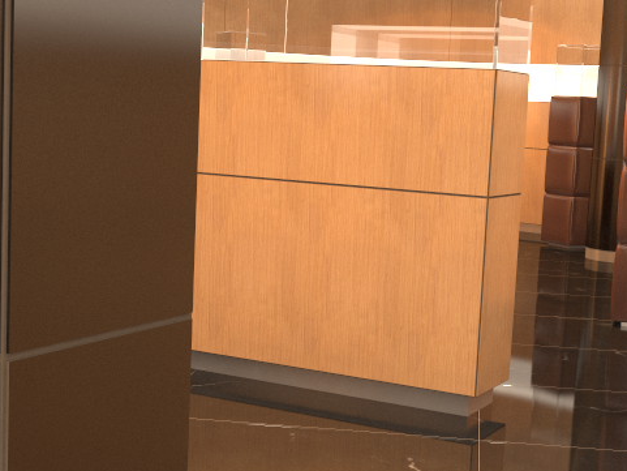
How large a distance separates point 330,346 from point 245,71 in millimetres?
1281

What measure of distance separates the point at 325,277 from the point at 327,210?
0.29 metres

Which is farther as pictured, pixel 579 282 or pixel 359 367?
pixel 579 282

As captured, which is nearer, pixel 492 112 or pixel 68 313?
pixel 68 313

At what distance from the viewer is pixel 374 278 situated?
4.95 m

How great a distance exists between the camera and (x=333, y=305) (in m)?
5.06

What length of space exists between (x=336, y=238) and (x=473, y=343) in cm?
76

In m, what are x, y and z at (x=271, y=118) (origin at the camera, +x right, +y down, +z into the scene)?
(-0.18, -0.52, 5.14)

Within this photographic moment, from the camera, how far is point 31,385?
58.8 inches

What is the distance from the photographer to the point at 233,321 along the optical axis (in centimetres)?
532

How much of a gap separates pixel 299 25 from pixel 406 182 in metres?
0.85

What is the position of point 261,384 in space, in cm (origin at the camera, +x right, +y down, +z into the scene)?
(-24, 68, 527)

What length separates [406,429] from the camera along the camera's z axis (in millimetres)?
4604

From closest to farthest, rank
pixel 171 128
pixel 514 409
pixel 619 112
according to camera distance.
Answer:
pixel 171 128
pixel 514 409
pixel 619 112

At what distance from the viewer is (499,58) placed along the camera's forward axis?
15.2 ft

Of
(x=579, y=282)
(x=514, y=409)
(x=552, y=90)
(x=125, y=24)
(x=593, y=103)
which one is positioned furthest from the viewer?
(x=552, y=90)

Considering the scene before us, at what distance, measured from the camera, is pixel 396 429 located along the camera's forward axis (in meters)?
4.60

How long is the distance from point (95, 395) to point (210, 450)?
268 cm

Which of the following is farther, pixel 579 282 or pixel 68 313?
pixel 579 282

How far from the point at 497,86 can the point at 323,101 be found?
0.79 m

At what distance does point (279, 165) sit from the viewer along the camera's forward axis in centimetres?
514

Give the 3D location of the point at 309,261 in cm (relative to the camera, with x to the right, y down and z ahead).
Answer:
(-2, 12, 510)

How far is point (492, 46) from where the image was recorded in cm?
462
